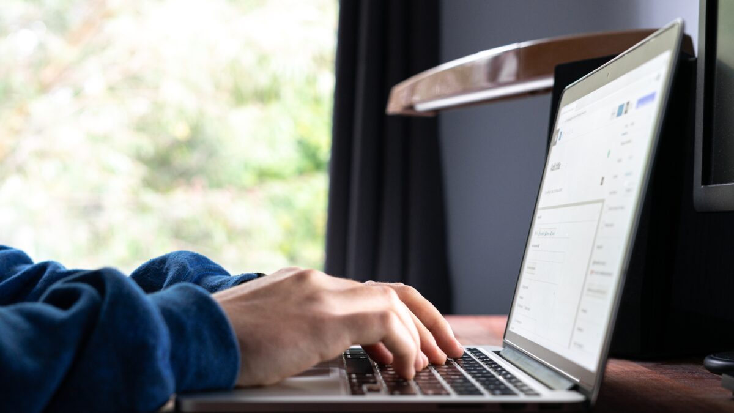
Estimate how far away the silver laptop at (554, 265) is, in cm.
51.2
